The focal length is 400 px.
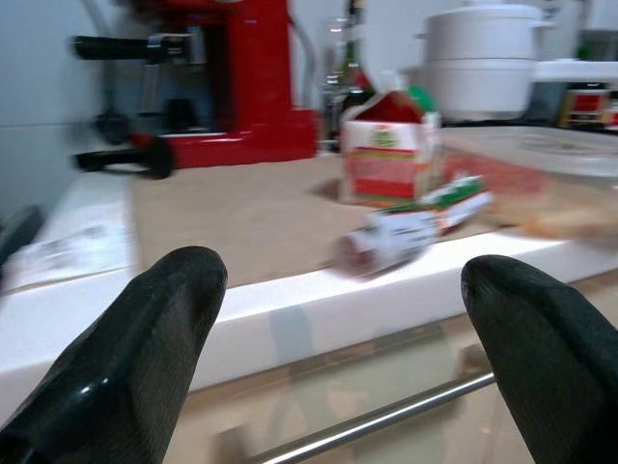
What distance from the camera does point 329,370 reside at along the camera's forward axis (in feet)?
0.783

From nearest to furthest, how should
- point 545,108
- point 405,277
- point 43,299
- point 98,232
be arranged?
point 43,299 → point 405,277 → point 98,232 → point 545,108

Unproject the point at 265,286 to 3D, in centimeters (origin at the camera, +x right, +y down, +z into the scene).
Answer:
(-2.5, 2.9, 21.1)

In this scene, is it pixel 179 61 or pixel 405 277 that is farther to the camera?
pixel 179 61

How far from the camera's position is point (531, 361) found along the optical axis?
0.075 m

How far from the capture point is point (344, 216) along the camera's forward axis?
32.1cm

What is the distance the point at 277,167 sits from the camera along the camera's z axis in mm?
514

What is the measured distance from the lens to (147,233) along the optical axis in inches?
11.07

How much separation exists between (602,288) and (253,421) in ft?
1.042

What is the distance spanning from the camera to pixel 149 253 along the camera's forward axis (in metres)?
0.246

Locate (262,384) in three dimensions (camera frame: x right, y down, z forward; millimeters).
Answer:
(-28, 86, 221)

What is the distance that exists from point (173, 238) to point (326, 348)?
0.132 m

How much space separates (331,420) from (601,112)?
2.892 ft

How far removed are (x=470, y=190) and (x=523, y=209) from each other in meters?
0.045

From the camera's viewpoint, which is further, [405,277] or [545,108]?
[545,108]

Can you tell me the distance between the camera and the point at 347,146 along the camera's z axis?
339 mm

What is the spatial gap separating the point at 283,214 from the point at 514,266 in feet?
0.812

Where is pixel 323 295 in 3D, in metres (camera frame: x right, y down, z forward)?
(0.006, 0.034, 0.211)

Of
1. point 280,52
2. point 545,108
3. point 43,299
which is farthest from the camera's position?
point 545,108

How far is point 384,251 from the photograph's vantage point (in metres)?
0.223

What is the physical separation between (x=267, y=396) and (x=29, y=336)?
0.404 ft

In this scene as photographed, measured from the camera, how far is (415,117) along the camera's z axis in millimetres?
319

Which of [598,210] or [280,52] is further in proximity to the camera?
[280,52]
